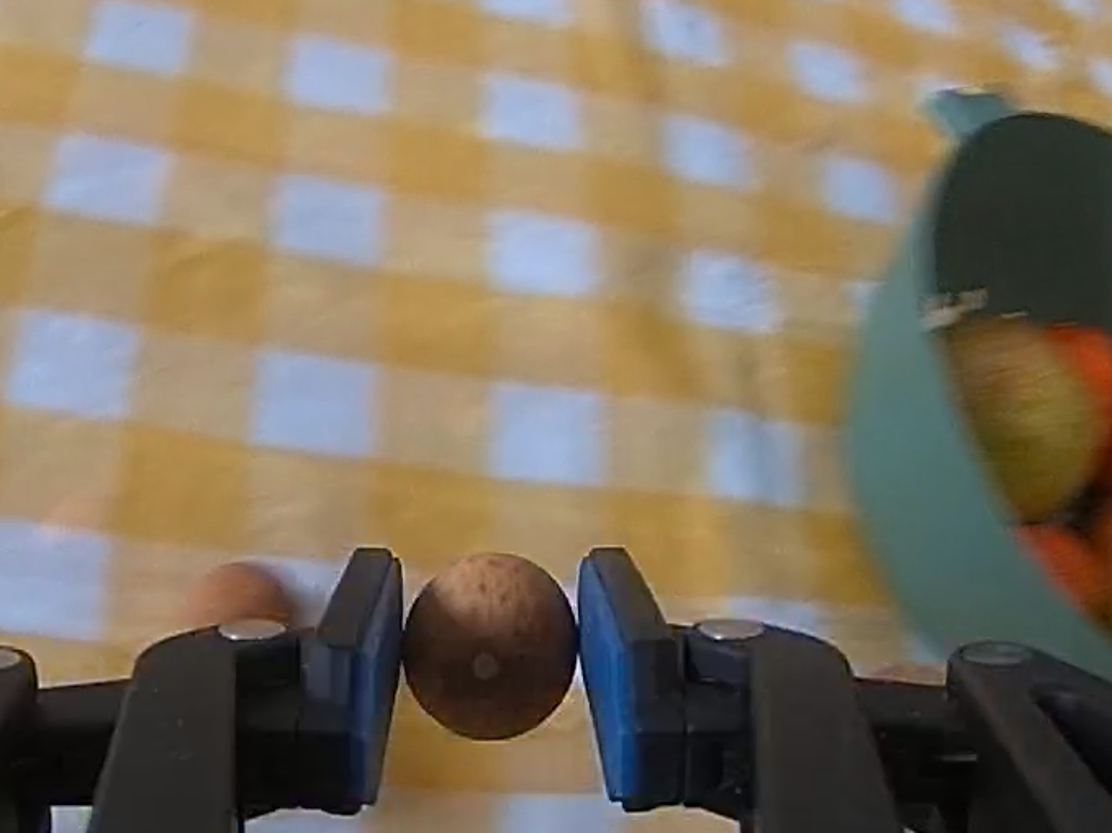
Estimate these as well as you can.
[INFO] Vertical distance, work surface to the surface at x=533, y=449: 0 millimeters
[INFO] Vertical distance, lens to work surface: 275 millimeters
